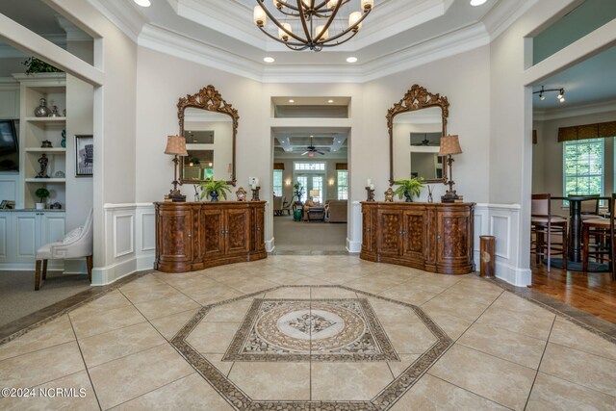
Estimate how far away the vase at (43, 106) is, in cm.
403.9
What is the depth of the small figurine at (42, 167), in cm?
409.8
